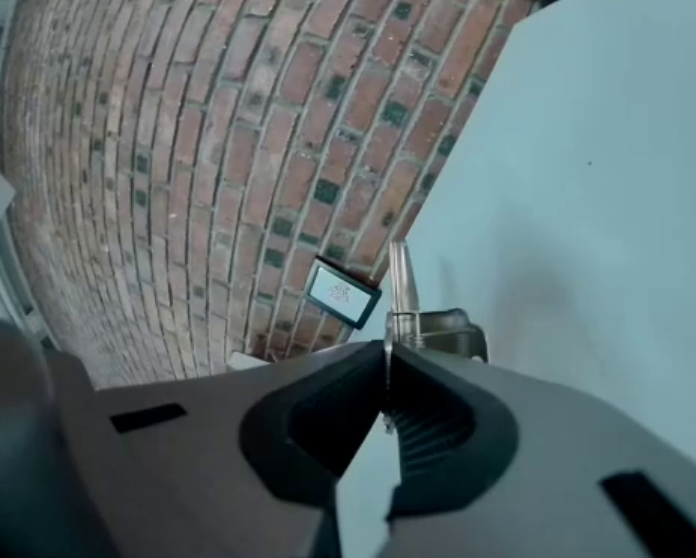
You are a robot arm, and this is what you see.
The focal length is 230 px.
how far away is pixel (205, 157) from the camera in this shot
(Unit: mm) ~359 mm
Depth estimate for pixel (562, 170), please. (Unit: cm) ~11 cm
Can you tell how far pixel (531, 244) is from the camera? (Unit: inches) ~6 in
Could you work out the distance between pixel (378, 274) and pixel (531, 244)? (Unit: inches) ~14 in
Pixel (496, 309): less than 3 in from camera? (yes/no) no
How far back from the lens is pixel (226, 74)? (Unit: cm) ~27 cm
